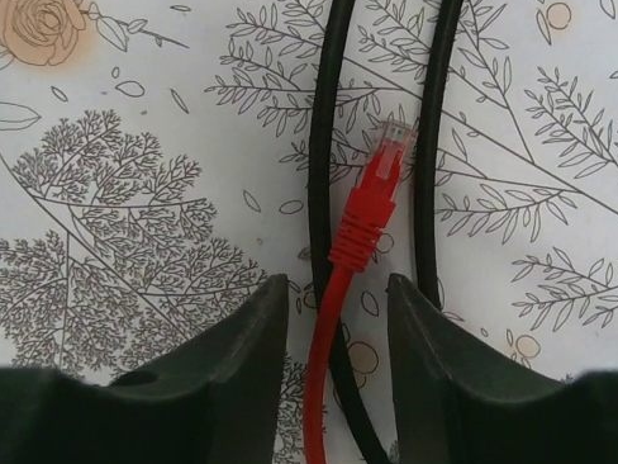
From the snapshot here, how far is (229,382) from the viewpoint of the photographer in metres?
0.07

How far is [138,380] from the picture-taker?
0.07 metres

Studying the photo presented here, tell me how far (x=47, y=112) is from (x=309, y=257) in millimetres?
91

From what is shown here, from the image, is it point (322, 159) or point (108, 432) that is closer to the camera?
point (108, 432)

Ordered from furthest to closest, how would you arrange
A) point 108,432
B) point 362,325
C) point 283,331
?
point 362,325, point 283,331, point 108,432

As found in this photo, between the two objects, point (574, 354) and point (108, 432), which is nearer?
point (108, 432)

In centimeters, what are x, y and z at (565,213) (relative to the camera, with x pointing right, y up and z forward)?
(7.8, 0.5, 14.5)

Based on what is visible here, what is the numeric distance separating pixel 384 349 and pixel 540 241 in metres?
0.06

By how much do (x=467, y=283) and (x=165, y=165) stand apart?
0.10 m

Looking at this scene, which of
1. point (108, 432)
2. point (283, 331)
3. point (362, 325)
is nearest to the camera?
point (108, 432)

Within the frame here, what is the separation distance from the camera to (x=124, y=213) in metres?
0.16

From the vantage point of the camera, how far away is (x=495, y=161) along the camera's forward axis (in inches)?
5.69

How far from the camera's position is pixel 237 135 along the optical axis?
5.93 inches

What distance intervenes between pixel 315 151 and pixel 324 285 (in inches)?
1.58

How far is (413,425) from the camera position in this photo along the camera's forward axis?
9.4cm

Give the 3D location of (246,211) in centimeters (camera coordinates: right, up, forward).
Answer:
(-1.9, 0.6, 15.4)

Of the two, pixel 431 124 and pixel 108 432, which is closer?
pixel 108 432

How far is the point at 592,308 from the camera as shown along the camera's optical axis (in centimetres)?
14.9

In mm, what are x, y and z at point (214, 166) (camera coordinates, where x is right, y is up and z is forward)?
(-28, 20, 153)

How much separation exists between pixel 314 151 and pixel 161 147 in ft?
0.15

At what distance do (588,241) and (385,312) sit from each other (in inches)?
2.58

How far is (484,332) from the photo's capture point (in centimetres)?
15.3

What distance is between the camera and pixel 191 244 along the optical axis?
0.16 m
